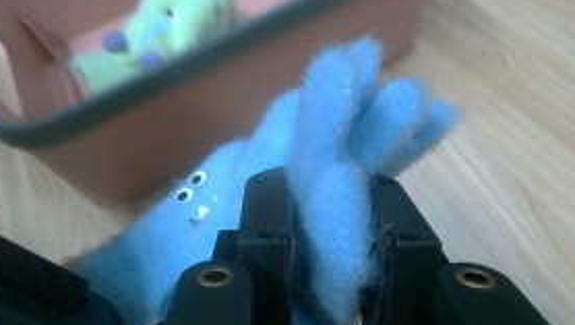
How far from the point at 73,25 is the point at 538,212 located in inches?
13.84

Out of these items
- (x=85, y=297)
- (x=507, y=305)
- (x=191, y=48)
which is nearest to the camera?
(x=507, y=305)

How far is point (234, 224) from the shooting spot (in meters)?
0.099

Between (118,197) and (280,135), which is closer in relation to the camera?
(280,135)

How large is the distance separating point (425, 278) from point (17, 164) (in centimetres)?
31.2

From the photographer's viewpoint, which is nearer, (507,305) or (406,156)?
(507,305)

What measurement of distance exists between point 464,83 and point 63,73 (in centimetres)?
29.2

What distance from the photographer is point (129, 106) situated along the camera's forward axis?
212mm

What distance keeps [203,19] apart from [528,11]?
221 millimetres

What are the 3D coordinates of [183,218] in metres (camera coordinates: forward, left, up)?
(0.109, 0.026, -0.014)

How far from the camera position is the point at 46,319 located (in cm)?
7.8

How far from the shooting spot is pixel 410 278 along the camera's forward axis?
0.074 meters

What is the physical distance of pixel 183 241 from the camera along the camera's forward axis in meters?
0.103

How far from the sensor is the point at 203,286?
0.065 m

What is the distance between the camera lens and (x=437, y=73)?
0.298 m

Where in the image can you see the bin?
(197, 42)

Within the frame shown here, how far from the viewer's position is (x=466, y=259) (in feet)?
0.744

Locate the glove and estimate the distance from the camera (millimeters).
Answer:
(197, 220), 106 millimeters

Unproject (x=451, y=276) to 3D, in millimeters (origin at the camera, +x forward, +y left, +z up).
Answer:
(69, -25, -18)
